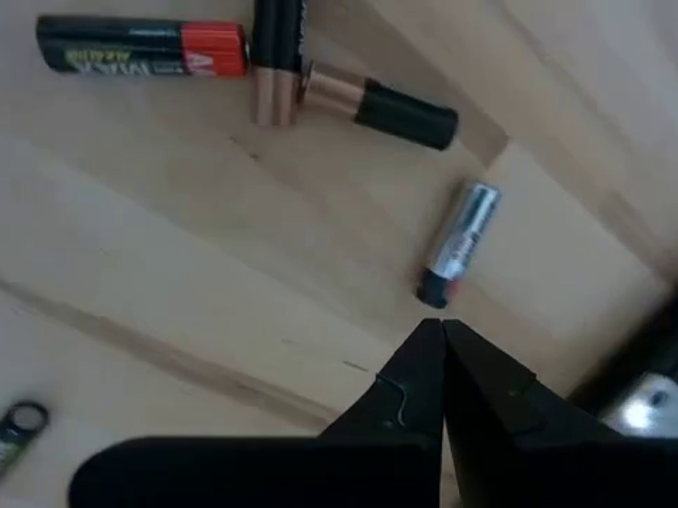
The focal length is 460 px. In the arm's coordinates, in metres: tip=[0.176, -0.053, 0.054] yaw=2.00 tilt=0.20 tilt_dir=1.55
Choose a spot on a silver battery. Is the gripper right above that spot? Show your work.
Silver battery: at (452, 243)
Going straight down, the gripper lands at: (396, 231)
Offset right in the picture ≈ 0.020 m
Offset up in the picture ≈ -0.004 m
Picture right, in the arm's axes = (cos(yaw), sin(yaw)) = (cos(2.00), sin(2.00)) = (-0.416, 0.909)
Picture up, in the arm's axes = (-sin(yaw), cos(yaw)) = (-0.909, -0.416)
Move = offset right · picture right + offset up · picture up = 0.020 · (-0.416, 0.909) + (-0.004) · (-0.909, -0.416) = (-0.005, 0.020) m
Target = tip + move = (0.176, -0.053) + (-0.005, 0.020) = (0.171, -0.033) m
Distance to move = √((-0.005)² + 0.020²) = 0.021 m
Lined up (within 0.02 m)? 0.021 ≥ 0.02, so no
